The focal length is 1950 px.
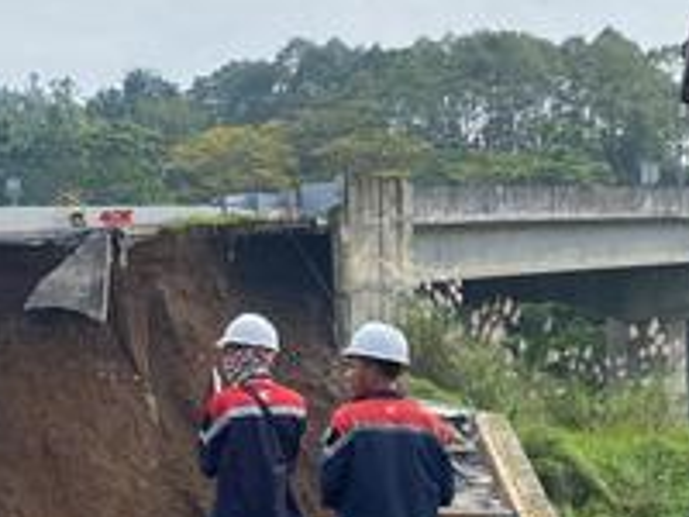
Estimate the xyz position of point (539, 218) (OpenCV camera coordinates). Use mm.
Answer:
(2974, -608, 31092)

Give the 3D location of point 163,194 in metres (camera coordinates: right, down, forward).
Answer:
(-5.61, -2.00, 60.81)

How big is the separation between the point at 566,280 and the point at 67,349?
58.3 feet

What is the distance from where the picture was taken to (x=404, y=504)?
7.24 m

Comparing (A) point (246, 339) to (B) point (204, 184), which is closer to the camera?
(A) point (246, 339)

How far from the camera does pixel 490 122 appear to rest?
81.9 metres

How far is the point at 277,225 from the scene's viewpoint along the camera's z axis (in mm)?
22560

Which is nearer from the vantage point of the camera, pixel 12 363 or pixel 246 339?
pixel 246 339

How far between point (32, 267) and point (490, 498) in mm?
5119

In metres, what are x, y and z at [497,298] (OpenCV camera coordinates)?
(2.36, 0.62, 31.14)

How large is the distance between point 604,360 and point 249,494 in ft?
74.0

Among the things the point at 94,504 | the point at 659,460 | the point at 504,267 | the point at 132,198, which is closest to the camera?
the point at 94,504

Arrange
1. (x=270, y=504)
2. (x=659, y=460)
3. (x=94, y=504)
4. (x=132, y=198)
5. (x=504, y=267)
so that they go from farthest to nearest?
(x=132, y=198)
(x=504, y=267)
(x=659, y=460)
(x=94, y=504)
(x=270, y=504)

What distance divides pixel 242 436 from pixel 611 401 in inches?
757

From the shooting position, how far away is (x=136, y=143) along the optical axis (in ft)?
211

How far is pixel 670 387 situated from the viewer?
30266 millimetres

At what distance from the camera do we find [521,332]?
3091 cm

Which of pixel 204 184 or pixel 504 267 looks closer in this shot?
pixel 504 267

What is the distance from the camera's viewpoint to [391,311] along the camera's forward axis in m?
23.4

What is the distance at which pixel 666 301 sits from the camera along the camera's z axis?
3880cm

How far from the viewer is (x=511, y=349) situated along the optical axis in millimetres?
27658

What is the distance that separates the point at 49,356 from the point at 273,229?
4.16m

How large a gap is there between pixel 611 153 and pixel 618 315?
3840cm
